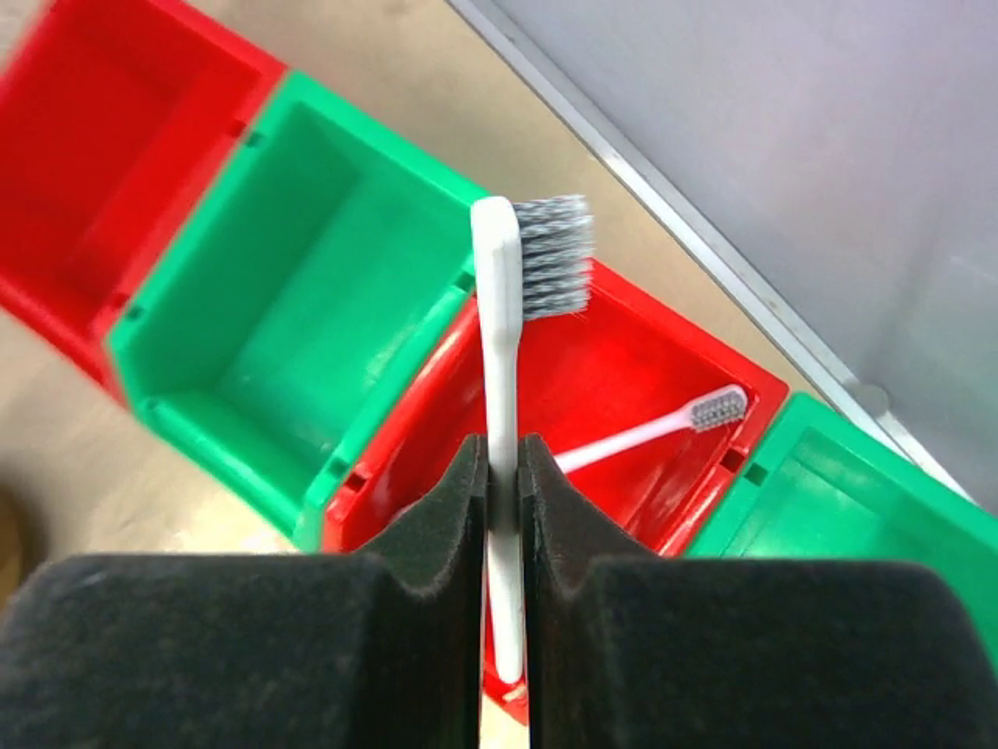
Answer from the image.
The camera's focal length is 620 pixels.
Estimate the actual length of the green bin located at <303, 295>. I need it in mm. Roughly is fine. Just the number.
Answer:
174
